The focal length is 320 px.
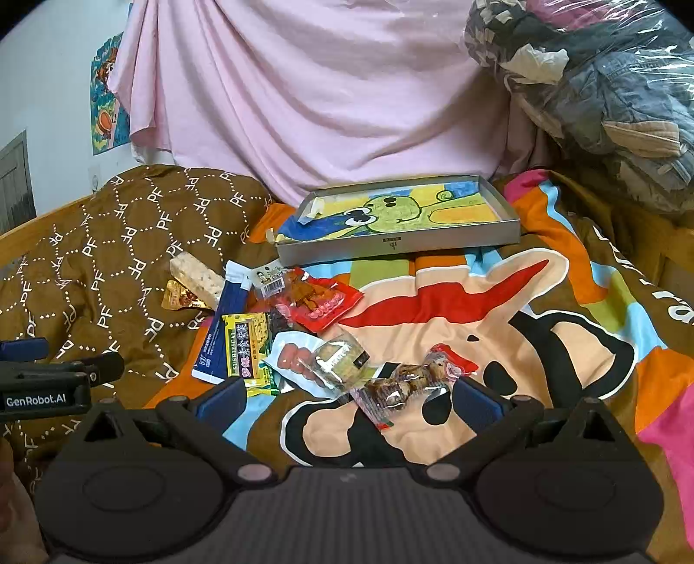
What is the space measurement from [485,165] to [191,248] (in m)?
0.567

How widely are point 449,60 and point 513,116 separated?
0.180 m

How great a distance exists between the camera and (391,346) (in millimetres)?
356

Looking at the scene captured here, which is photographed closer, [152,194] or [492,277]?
[492,277]

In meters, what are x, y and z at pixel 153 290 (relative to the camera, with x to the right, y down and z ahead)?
(-0.274, -0.016, 0.391)

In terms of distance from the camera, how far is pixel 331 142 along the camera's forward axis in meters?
0.589

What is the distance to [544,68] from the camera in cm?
29.8

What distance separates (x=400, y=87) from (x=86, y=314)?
0.690 meters

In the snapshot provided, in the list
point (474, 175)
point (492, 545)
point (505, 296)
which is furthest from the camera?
point (474, 175)

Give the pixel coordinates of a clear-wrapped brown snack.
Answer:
(391, 390)

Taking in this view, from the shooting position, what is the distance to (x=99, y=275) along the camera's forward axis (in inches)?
15.13

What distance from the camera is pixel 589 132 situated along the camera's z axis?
1.020ft

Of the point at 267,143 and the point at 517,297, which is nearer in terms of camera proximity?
the point at 517,297

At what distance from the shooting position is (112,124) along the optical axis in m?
0.622

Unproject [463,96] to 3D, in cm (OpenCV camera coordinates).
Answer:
(23.0, -41.5, 52.4)

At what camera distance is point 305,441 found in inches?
10.17

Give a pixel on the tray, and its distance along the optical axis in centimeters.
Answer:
(400, 247), 42.1 centimeters

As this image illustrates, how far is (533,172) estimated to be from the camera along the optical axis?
43.2 centimetres

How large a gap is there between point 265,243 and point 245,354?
24.8cm
